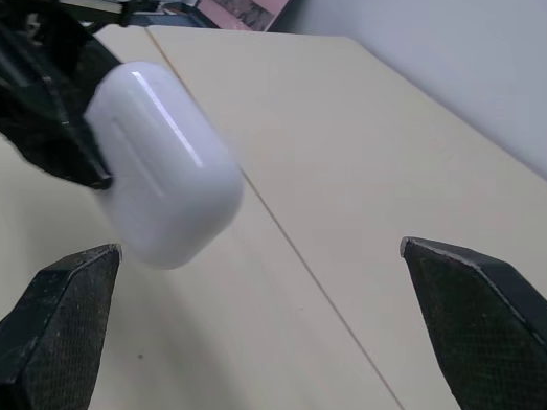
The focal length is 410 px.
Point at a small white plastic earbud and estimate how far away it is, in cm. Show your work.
Pixel: (173, 197)
Opposite edges: (98, 86), (206, 244)
Size in the image = √((206 − 98)² + (244 − 86)²) = 191 px
Actual size ≈ 4.9 cm
Distance = focal length × actual size / size in the image = 410 × 4.9 / 191 = 10.5 cm
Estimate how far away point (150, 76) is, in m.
0.101
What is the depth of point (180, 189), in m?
0.096
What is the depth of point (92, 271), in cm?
8.3
